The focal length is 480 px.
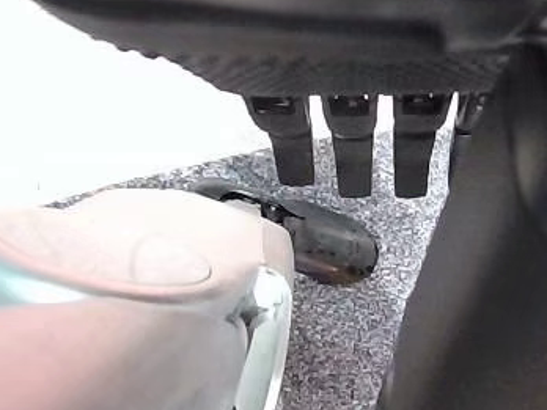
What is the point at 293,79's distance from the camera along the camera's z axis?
3.24 inches

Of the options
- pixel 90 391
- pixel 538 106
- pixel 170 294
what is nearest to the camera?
pixel 538 106

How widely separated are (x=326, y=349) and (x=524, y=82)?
17.26 inches

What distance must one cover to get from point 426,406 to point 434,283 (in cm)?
2.0

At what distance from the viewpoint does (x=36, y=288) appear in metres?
0.120

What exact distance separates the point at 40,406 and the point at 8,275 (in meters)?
0.046

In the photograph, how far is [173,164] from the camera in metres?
0.477

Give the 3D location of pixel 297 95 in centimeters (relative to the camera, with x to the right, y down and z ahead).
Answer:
(0.5, -2.1, 9.3)

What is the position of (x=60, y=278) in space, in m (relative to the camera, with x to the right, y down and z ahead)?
(-0.048, 0.017, 0.122)

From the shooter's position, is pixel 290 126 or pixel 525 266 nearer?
pixel 525 266

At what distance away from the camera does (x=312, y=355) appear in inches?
18.19

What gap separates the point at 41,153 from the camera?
478 mm

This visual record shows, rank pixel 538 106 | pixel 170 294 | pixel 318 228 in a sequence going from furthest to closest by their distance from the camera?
pixel 318 228 → pixel 170 294 → pixel 538 106

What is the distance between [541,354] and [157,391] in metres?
0.078

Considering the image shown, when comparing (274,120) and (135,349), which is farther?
(274,120)

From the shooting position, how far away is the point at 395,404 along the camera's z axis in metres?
0.081

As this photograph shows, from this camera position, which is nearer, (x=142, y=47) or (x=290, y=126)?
(x=142, y=47)

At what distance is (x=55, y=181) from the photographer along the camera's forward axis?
475 mm

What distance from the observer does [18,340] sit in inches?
3.59

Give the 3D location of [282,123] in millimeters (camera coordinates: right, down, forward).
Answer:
(3, -24, 143)

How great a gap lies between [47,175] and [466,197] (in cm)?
46.9

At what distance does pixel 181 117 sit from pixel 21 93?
13.5cm

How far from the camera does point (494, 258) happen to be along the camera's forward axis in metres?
0.057
